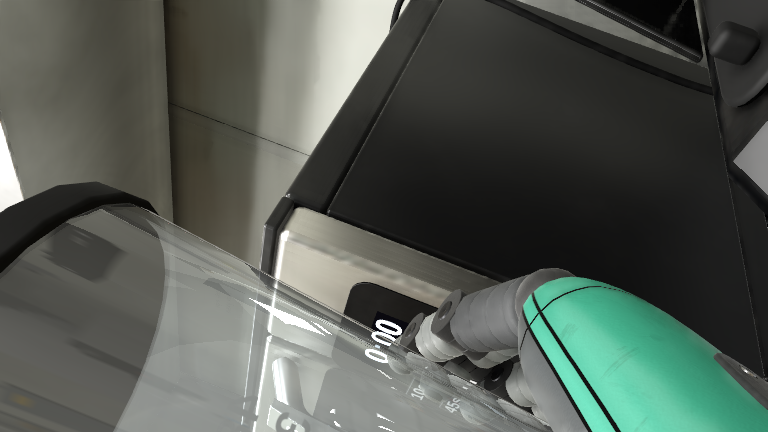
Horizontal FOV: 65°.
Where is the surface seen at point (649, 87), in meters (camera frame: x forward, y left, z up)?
(0.492, -0.215, 0.104)

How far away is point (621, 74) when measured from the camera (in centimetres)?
49.7

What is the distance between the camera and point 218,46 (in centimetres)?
77.4

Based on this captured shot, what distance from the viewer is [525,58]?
48.0 centimetres

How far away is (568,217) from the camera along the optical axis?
0.360 meters

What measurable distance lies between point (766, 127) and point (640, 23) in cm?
12.9

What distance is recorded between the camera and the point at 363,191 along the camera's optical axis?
0.337m

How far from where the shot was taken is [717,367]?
98 mm

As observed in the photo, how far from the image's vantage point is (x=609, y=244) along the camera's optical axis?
352mm

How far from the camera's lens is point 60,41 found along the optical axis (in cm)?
59.7

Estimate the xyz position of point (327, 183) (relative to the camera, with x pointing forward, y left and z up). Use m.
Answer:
(0.335, 0.031, 0.018)

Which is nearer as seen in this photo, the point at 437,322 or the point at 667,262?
the point at 437,322

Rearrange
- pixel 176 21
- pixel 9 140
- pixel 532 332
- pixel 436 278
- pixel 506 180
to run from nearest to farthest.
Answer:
pixel 532 332 → pixel 436 278 → pixel 506 180 → pixel 9 140 → pixel 176 21

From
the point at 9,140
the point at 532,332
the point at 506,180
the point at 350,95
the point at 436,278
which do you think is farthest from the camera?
the point at 9,140

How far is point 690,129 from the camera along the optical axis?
1.512 ft

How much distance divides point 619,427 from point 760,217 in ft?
1.249

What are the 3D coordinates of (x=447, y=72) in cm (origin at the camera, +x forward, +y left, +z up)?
(44.1, -4.6, 10.4)

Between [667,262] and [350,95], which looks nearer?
[667,262]

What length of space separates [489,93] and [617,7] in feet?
0.346

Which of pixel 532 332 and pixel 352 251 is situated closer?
pixel 532 332

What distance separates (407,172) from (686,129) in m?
0.242

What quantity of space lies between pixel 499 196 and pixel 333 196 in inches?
3.93

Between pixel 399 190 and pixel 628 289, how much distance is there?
136mm
